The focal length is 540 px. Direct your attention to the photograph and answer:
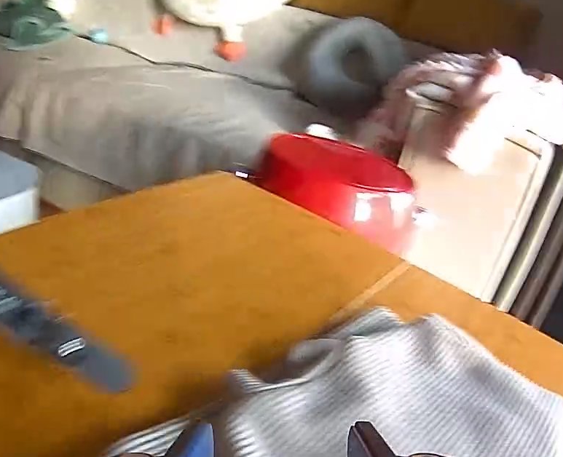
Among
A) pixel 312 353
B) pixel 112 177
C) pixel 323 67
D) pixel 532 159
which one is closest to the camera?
pixel 312 353

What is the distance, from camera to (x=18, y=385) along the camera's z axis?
28.8cm

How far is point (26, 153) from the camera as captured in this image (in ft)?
4.95

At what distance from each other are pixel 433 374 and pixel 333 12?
1.60 meters

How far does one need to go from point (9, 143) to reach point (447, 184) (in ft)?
4.27

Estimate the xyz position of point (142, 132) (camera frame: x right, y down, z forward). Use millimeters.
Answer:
(-325, -233, 1247)

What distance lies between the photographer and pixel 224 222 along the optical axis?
538mm

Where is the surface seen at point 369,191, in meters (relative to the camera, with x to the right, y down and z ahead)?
(0.107, -0.047, 0.661)

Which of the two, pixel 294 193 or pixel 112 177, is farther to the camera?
pixel 112 177

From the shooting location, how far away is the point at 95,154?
1.34m

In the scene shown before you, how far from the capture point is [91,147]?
133.7cm

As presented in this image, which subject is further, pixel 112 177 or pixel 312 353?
pixel 112 177

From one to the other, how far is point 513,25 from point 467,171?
896 mm

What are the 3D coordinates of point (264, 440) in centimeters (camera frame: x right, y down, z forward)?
(-0.9, 10.3, 25.2)

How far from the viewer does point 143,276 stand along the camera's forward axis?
424mm

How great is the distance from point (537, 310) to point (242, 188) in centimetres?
79.2

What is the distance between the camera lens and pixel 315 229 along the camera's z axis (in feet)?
1.86

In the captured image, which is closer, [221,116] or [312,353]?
[312,353]

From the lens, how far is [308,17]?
1.62m

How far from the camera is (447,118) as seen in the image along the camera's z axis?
89.6cm

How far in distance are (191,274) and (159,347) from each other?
98 mm

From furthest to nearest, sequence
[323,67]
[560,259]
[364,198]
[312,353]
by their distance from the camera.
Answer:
[323,67] → [560,259] → [364,198] → [312,353]

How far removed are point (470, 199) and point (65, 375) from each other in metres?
0.76
